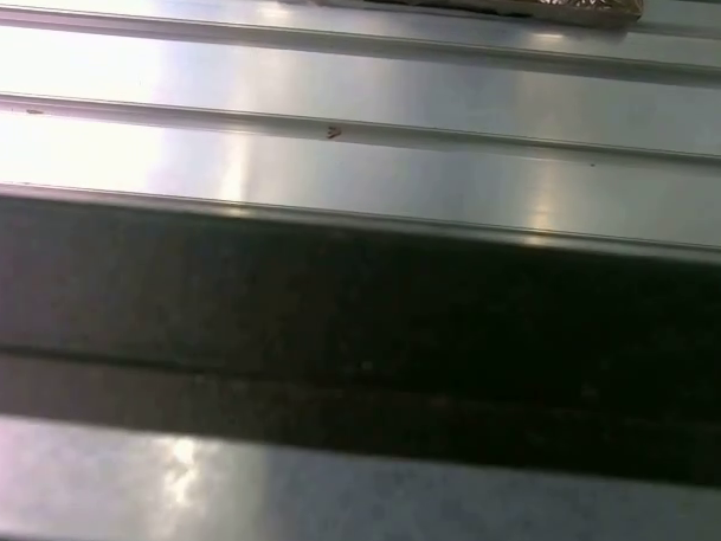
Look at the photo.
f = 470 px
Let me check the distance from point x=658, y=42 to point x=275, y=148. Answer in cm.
17.6 centimeters
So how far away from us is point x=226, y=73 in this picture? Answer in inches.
8.1 inches
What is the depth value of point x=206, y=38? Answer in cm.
20.8 centimeters
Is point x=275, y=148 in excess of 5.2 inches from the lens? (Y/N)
Y
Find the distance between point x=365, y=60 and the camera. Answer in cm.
20.8 centimeters
